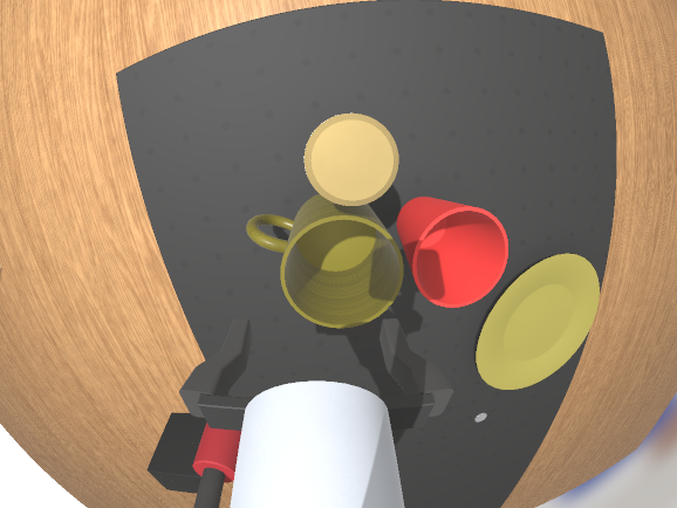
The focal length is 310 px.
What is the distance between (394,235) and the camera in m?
0.32

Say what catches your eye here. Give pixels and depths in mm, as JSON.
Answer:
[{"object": "can", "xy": [351, 159], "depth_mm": 162}, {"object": "plate", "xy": [538, 322], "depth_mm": 373}, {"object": "cup", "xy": [452, 249], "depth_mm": 294}, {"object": "mug", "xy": [334, 261], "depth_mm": 323}]

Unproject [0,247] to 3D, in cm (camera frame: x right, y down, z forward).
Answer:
(-192.9, -8.1, 98.8)

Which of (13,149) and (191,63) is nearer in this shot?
(191,63)

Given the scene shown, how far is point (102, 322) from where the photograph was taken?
1.19 m

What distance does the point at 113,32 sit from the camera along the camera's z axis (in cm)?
74.4

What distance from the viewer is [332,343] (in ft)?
1.20

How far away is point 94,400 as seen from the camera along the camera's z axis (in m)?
1.40

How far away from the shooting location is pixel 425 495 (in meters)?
0.56

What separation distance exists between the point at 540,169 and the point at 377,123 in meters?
0.26

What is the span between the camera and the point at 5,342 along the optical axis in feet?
4.00

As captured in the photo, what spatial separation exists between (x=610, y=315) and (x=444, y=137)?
1987mm

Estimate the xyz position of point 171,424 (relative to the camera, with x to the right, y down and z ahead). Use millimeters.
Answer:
(-916, 935, 1336)

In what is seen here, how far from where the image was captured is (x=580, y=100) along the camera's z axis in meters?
0.27

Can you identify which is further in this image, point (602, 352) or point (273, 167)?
point (602, 352)

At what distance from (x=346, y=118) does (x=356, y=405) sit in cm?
13.7

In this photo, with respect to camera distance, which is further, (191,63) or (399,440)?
(399,440)

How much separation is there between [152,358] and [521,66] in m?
1.69
